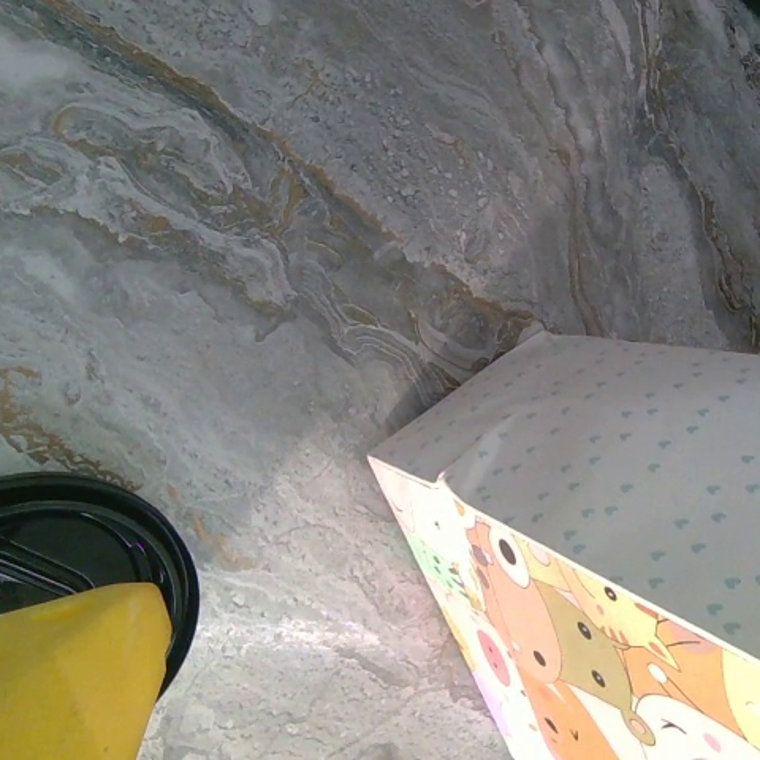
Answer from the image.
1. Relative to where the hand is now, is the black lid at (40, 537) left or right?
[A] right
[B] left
B
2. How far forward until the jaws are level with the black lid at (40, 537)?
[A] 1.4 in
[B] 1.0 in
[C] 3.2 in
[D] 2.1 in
C
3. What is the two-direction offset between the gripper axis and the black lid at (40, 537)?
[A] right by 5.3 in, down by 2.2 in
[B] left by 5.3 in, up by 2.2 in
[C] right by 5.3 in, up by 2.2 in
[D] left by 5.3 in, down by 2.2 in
D
